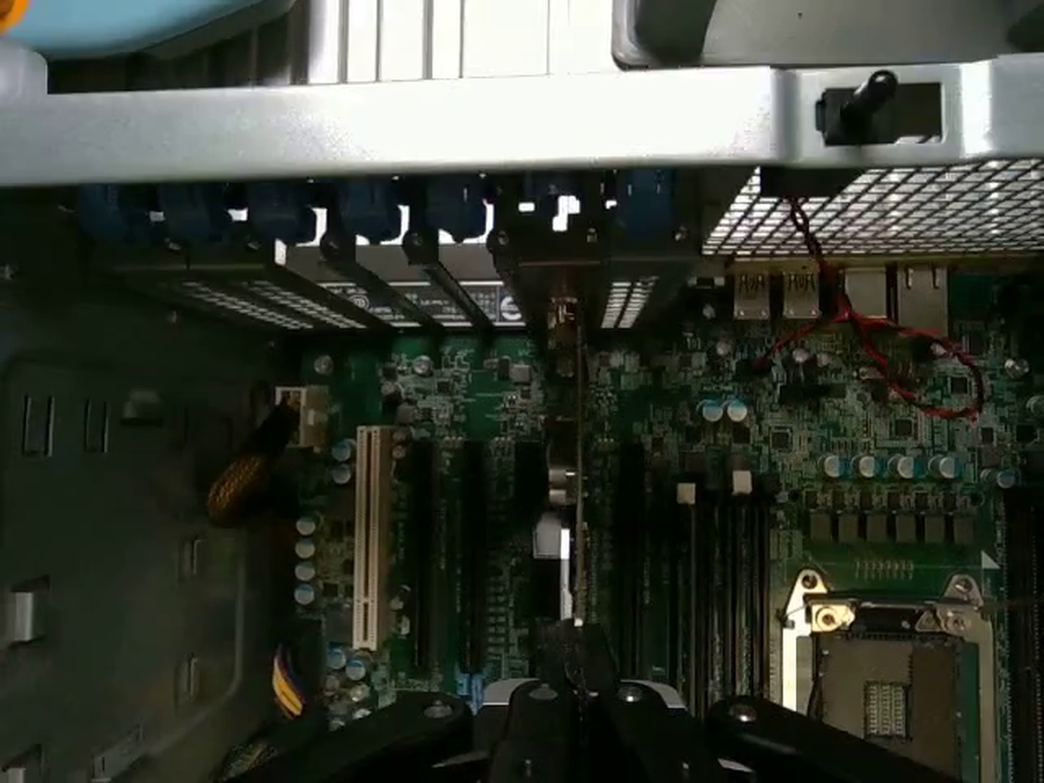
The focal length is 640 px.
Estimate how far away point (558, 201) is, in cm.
14.9
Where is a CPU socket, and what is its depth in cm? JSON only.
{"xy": [888, 684], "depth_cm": 23.8}
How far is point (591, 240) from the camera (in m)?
0.15
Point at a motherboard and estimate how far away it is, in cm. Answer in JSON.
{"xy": [785, 473], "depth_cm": 24.7}
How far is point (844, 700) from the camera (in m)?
0.24
